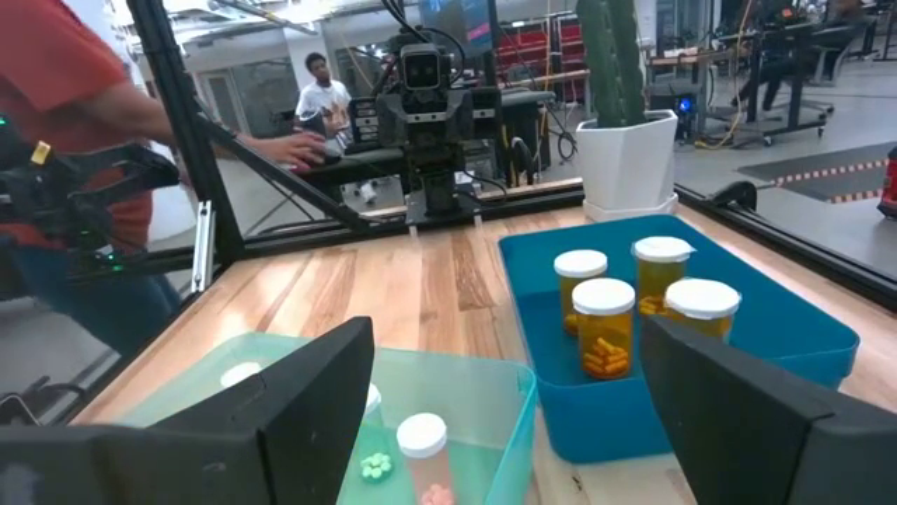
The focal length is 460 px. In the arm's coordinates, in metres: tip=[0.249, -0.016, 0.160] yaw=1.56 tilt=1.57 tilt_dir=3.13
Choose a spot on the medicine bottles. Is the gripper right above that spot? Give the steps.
Medicine bottles: pixel (604, 330)
Spot straight below the gripper: below the picture
Error right in the picture: about 0.083 m
Error up in the picture: about 0.201 m
Picture right, in the arm's axes = (cos(yaw), sin(yaw)) = (cos(1.56), sin(1.56)) = (0.011, 1.000)
Picture up, in the arm's axes = (-sin(yaw), cos(yaw)) = (-1.000, 0.011)
Move = error right * picture right + error up * picture up = 0.083 * (0.011, 1.000) + 0.201 * (-1.000, 0.011) = (-0.200, 0.085) m
Target = tip + move = (0.249, -0.016) + (-0.200, 0.085) = (0.049, 0.069) m
Length of the move = sqrt((-0.200)^2 + 0.085^2) = 0.217 m
Lined up (within 0.02 m)? 0.217 >= 0.02, so no
